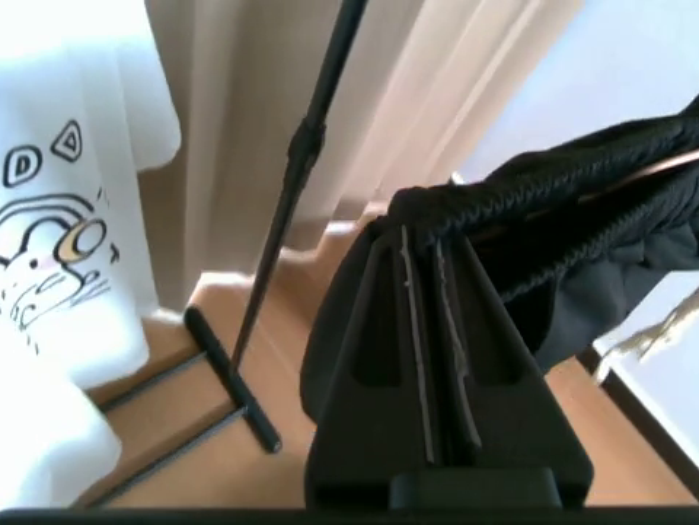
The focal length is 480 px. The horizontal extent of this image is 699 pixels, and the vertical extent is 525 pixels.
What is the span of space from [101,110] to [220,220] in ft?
1.77

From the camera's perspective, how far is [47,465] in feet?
1.78

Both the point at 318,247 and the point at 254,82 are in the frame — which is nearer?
the point at 254,82

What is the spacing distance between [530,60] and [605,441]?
1.12 meters

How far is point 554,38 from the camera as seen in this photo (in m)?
1.23

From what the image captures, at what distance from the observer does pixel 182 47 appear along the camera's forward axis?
0.54 meters

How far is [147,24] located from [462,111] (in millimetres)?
986

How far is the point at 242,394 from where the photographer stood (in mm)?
1126

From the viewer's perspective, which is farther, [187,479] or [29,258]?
[187,479]

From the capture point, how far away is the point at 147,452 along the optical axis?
101.9 centimetres

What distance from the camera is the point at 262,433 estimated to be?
43.24 inches

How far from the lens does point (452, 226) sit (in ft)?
0.41

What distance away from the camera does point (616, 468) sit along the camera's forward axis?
132.7 cm

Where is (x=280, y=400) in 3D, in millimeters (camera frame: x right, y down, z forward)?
(-165, 333, 1169)

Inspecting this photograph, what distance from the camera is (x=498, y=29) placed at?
103.3 centimetres

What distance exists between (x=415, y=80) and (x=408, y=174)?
0.46 meters

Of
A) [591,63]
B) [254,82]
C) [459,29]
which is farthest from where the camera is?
[591,63]

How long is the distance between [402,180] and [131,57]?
3.483 ft

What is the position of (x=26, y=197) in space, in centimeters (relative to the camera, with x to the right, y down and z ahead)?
(-24.6, -5.0, 38.2)

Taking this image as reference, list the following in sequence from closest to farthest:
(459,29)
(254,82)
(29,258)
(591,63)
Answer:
1. (29,258)
2. (254,82)
3. (459,29)
4. (591,63)

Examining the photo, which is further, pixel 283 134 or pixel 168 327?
pixel 168 327

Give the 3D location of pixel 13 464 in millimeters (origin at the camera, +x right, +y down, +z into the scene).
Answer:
(-305, 184, 455)

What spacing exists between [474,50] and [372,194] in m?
0.51
